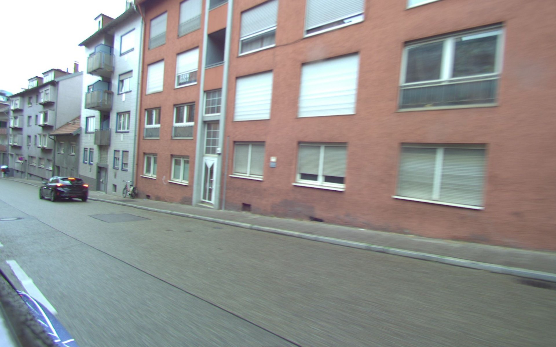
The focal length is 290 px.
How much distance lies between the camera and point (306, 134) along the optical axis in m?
9.98

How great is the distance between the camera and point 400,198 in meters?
7.87

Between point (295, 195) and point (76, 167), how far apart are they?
26255 millimetres

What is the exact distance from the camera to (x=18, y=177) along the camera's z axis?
148 feet

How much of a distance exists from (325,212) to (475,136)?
4533mm

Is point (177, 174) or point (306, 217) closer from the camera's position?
point (306, 217)

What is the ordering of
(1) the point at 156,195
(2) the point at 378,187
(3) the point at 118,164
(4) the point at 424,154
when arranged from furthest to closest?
(3) the point at 118,164 > (1) the point at 156,195 > (2) the point at 378,187 > (4) the point at 424,154

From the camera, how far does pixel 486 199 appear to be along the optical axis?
6.64m

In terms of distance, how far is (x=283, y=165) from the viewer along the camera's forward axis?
10.7 m

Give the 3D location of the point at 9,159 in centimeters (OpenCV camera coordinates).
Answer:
(-4385, -217, 4790)

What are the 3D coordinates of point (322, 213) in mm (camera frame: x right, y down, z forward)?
(1600, 1316, 9452)

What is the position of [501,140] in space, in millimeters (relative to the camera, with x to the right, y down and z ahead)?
(5085, -692, 6456)

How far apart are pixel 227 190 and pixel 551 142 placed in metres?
10.4

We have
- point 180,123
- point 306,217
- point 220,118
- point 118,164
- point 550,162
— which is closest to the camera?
point 550,162

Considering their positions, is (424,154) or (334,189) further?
(334,189)

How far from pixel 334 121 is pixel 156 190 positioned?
39.7ft

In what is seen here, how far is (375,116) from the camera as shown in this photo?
8.37 m

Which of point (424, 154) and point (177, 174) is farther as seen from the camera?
point (177, 174)

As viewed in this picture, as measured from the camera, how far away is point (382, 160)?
8.20 metres

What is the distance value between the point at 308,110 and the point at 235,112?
12.9 ft

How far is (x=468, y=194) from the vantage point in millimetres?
6992

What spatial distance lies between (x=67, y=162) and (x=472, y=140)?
34.4 meters

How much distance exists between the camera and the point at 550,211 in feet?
19.4
